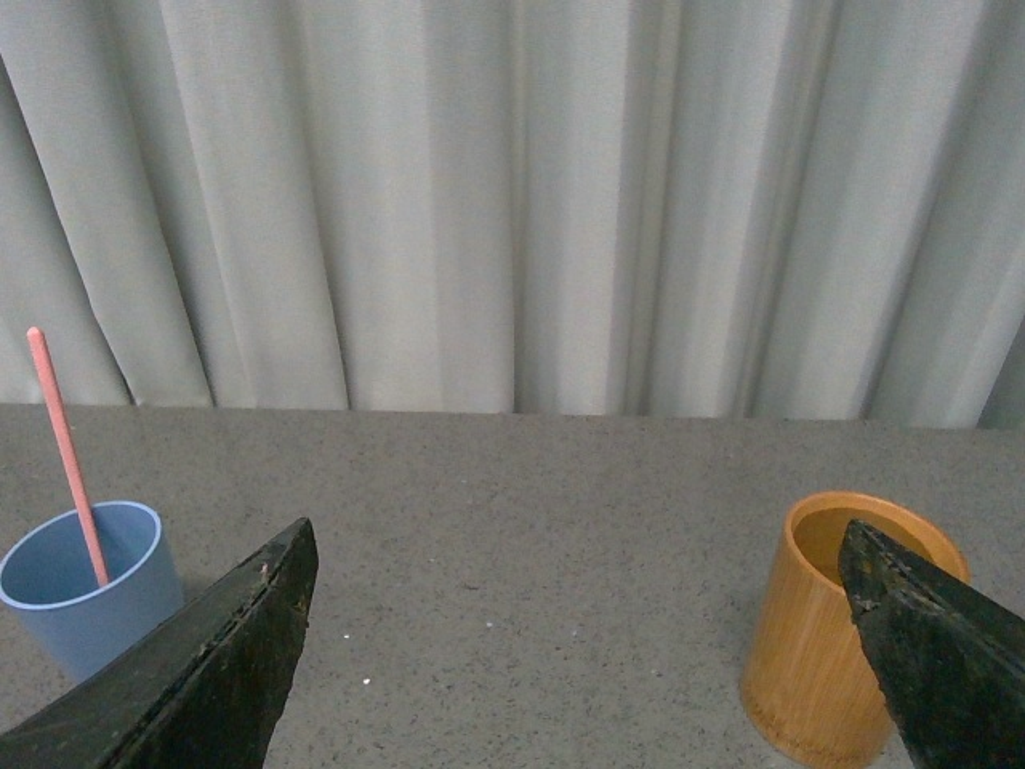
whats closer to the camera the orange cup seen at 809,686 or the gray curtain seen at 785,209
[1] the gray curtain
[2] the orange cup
2
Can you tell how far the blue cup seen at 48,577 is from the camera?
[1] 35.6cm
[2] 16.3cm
1
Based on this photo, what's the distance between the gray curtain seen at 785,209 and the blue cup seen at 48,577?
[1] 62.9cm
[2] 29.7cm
1
